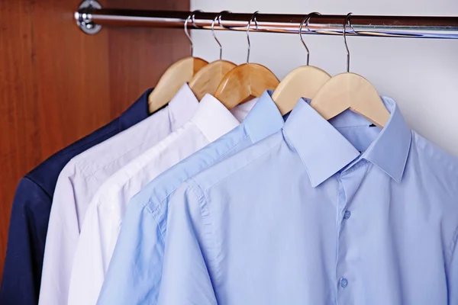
What's the depth to the shoulder seam near [197, 173], in m? Number only.

1.24

How far away from the viewer does the button placket near [340, 232] sit, in m? Number only.

1.29

Estimate, in the real 3D scene, the distance from the shirt collar near [340, 150] to the button placket near [340, 232]. I need it in m. Number only.

0.12

What depth does the camera see the spot at [159, 158] at, in m? Number only.

1.37

Compute the depth of the shirt collar near [340, 150] in camera coordinates. I need it in m. Number only.

1.29

How far away does the metal hanger hook near [345, 39] sit from the point where this was shot, in m? Number only.

1.32

What's the range from the camera to the spot at [369, 222], in m? Number only.

1.30

